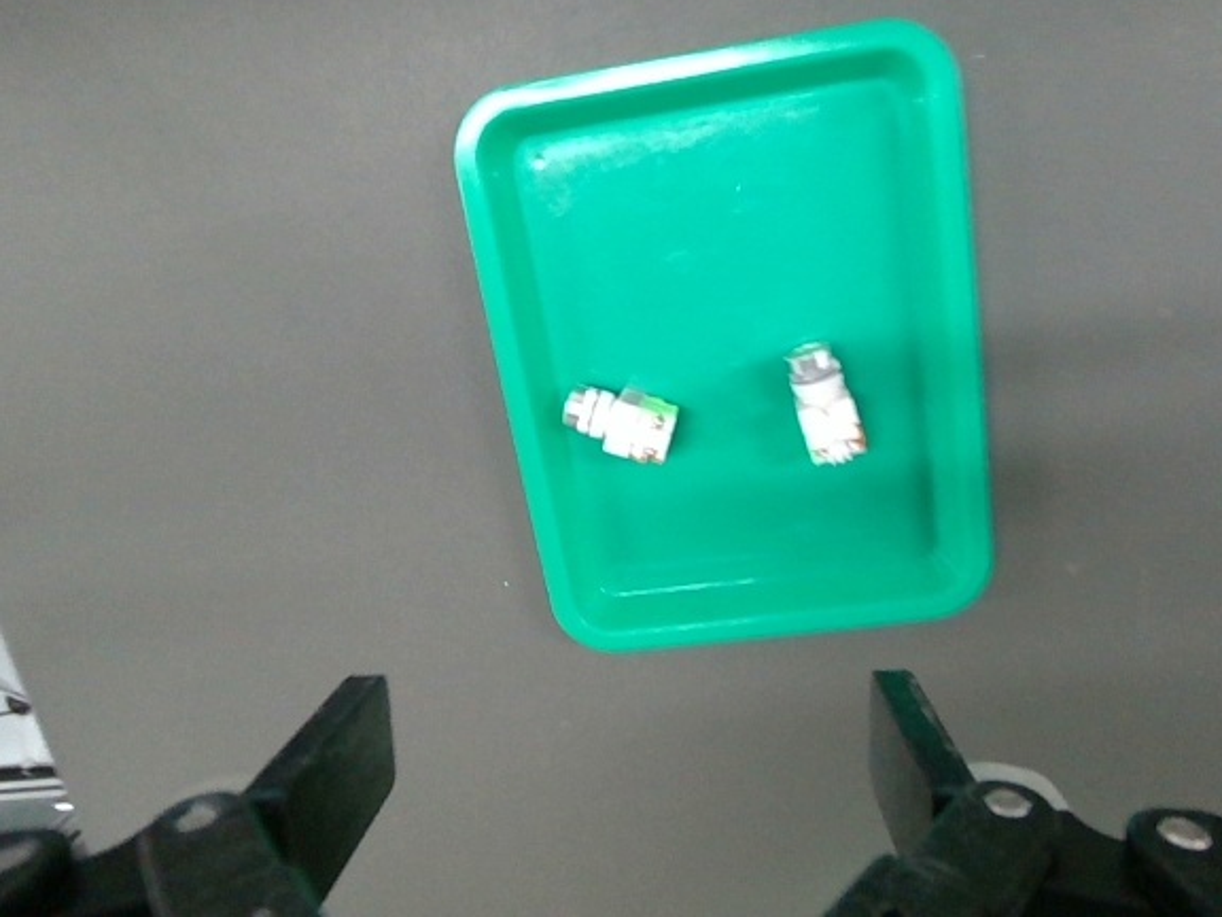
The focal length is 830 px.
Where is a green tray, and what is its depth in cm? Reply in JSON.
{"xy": [510, 153], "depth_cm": 46.0}
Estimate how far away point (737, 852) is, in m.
0.58
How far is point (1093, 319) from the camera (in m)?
0.47
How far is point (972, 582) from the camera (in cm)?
48.1
